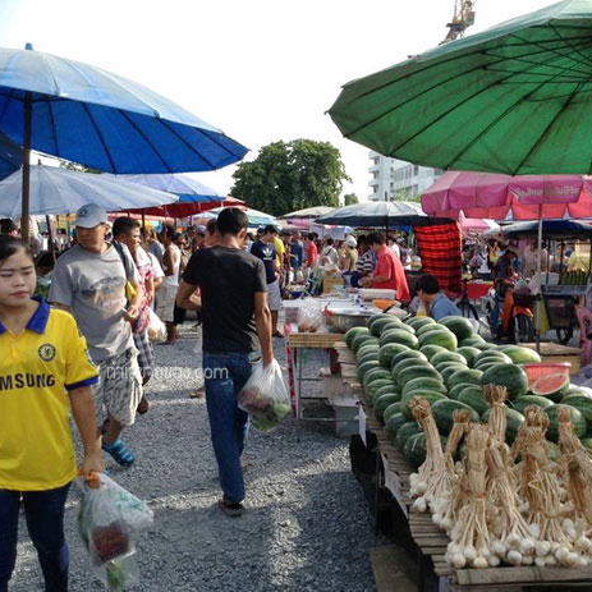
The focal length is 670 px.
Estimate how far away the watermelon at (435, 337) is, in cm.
482.8
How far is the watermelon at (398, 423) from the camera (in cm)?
347.1
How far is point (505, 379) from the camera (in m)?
3.453
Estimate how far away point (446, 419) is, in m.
3.299
